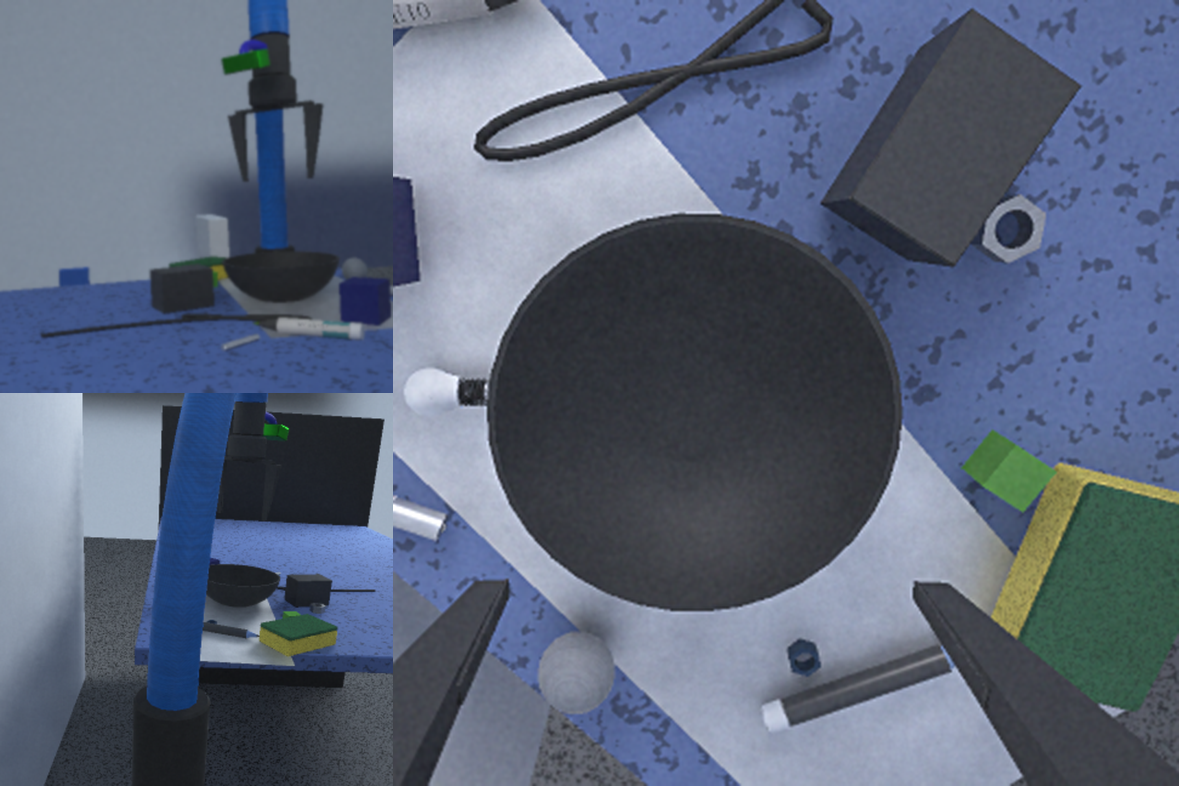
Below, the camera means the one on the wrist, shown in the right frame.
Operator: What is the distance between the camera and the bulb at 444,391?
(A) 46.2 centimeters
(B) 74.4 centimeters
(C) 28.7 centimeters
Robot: (C) 28.7 centimeters
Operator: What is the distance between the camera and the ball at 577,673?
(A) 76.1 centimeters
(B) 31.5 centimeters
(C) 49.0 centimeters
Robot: (B) 31.5 centimeters
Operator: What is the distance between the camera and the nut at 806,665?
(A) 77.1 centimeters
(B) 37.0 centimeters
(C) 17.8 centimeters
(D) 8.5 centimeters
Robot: (B) 37.0 centimeters
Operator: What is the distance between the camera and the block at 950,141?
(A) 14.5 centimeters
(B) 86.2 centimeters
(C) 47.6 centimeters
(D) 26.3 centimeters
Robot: (D) 26.3 centimeters
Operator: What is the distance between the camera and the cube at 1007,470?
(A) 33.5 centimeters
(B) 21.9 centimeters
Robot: (A) 33.5 centimeters
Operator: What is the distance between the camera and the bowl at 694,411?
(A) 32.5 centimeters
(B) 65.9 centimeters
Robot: (A) 32.5 centimeters
